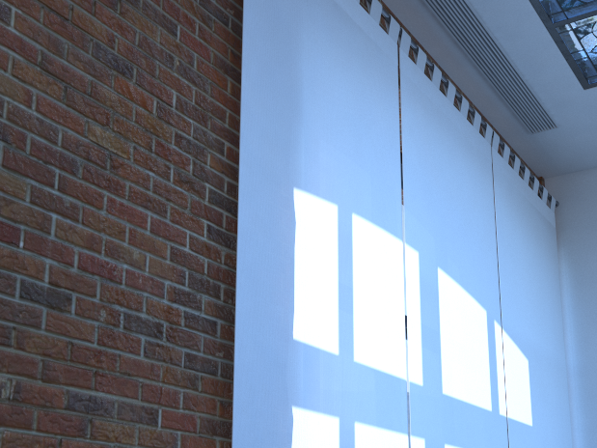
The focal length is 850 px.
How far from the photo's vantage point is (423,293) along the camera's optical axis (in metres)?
4.20

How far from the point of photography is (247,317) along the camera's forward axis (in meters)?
2.88

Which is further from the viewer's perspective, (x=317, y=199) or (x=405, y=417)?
(x=405, y=417)

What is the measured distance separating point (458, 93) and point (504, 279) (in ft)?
3.85

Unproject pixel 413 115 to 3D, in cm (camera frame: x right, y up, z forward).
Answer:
(59, 55, 449)

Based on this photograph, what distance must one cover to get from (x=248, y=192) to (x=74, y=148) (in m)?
0.75

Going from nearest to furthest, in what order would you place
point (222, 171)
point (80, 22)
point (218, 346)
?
1. point (80, 22)
2. point (218, 346)
3. point (222, 171)

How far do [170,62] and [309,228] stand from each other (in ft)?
2.77

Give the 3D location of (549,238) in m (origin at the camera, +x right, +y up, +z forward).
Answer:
(1.86, -0.11, 6.37)

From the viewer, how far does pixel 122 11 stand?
2.77m

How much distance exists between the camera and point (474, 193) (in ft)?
16.8

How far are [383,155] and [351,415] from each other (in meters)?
1.31

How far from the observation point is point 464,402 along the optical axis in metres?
4.40

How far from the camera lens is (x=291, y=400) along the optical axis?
3015 mm

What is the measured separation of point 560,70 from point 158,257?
3.51 m

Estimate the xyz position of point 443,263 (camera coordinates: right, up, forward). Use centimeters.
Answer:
(76, -21, 449)

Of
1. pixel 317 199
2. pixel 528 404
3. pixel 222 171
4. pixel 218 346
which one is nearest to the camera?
pixel 218 346

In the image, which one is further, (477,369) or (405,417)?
(477,369)

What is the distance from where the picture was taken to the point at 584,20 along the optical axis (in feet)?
16.0

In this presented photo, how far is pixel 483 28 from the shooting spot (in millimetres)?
4929

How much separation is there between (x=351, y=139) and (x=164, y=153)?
4.03 ft

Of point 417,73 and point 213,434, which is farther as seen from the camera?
point 417,73

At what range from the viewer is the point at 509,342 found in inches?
204
